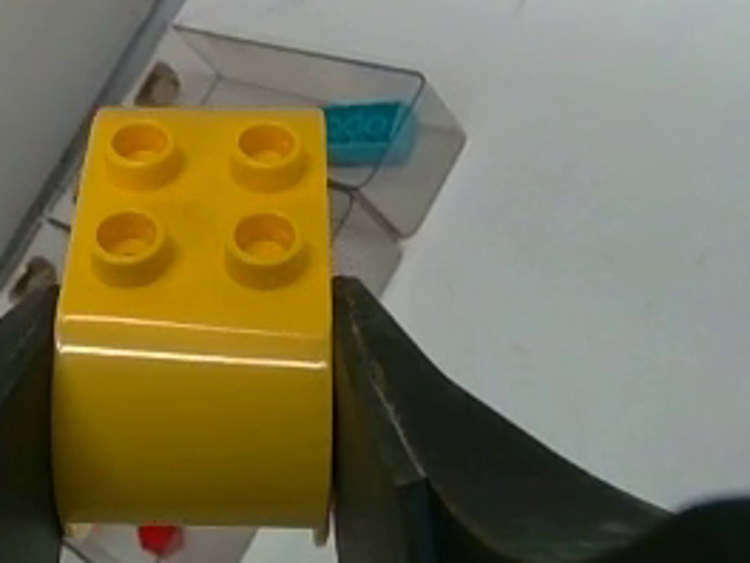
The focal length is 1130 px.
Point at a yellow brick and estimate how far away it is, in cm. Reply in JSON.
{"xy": [194, 308], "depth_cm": 12.8}
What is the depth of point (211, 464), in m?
0.127
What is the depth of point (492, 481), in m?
0.081
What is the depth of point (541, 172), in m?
0.618
